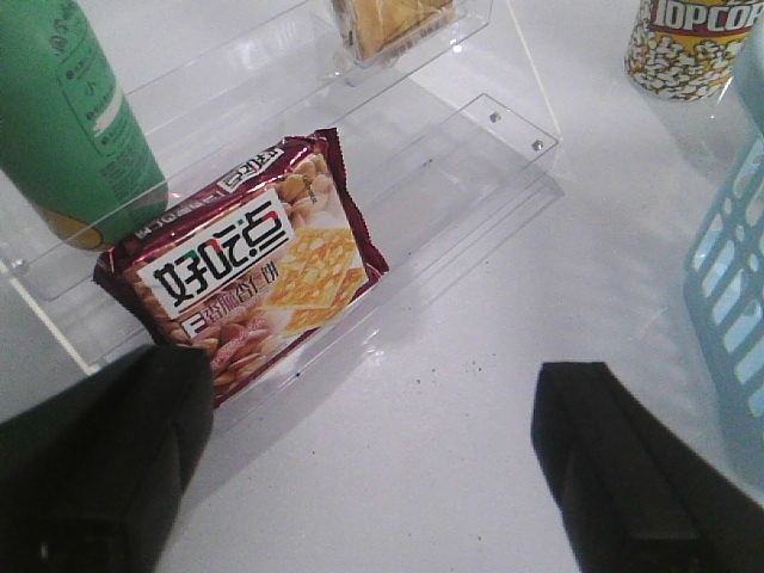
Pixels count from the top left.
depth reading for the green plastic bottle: 10.4 inches
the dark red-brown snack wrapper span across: 5.4 inches
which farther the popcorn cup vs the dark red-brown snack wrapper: the popcorn cup
